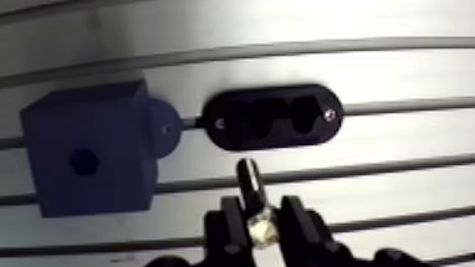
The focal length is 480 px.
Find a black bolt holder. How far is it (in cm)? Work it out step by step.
Location: (272, 117)
Opposite edges: (198, 123), (343, 111)
Span in the image = √((343 - 198)² + (123 - 111)²) = 145 px
Physical span ≈ 10.7 cm
Distance = focal length · physical span / span in the image = 480 · 10.7 / 145 = 35.4 cm
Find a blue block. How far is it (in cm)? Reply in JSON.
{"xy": [90, 152], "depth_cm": 29.9}
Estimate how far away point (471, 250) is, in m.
0.377
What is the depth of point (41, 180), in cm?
29.9
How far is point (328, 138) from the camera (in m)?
0.336
